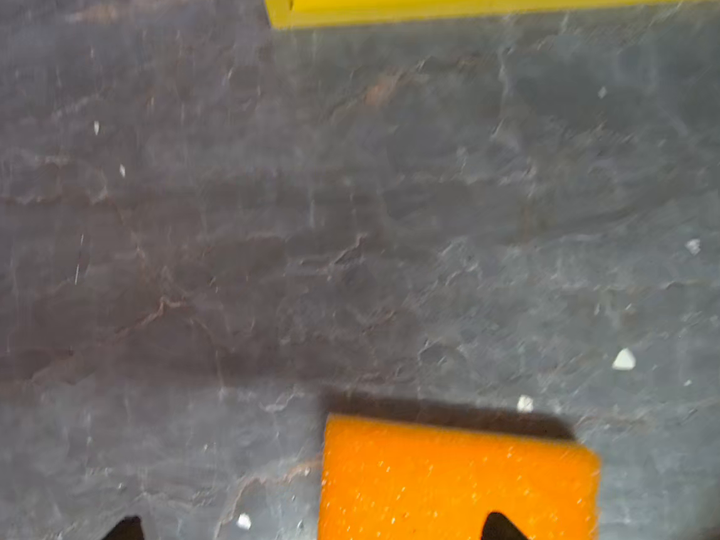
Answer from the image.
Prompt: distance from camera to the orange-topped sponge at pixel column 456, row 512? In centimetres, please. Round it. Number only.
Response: 18

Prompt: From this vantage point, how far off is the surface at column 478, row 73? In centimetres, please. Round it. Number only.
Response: 23

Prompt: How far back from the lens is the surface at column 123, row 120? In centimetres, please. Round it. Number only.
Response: 23

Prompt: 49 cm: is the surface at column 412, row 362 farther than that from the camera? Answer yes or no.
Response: no

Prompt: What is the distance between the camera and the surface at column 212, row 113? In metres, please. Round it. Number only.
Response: 0.23

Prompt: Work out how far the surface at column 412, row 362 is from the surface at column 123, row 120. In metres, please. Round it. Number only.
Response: 0.20

